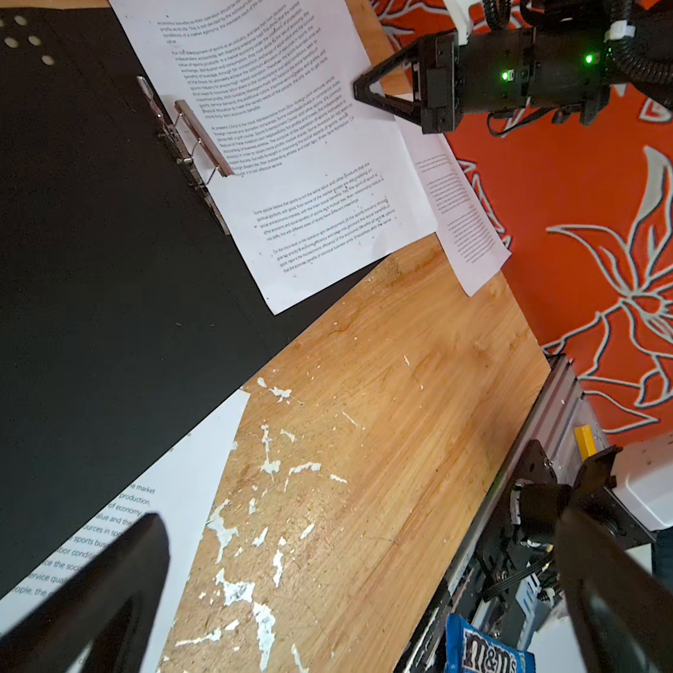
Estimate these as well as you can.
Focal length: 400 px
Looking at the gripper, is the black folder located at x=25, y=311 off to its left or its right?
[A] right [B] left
B
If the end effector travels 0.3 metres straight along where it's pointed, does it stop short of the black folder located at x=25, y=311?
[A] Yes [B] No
B
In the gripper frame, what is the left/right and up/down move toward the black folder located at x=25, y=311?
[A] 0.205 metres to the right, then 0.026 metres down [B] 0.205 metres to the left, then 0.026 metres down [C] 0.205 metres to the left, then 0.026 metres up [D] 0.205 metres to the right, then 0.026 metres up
B
